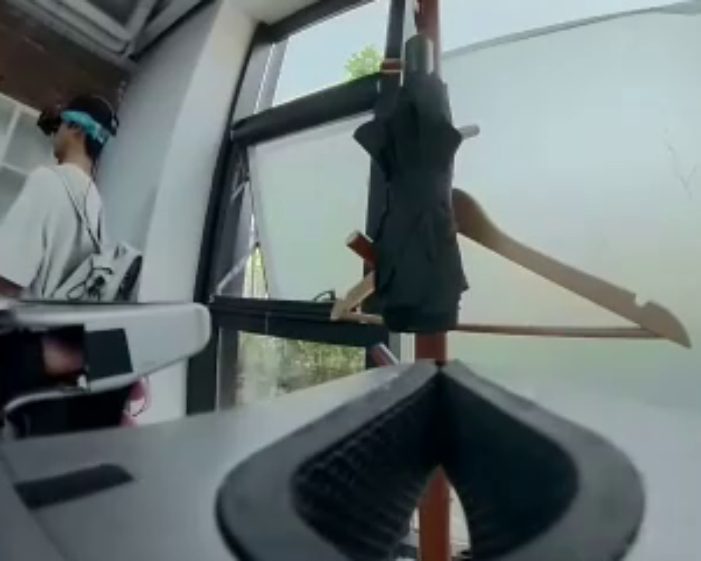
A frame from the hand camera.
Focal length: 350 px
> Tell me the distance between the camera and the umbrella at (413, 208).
27.7 cm
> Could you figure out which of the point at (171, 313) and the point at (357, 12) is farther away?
the point at (357, 12)
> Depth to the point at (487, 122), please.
92.9 cm
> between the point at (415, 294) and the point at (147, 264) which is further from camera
the point at (147, 264)
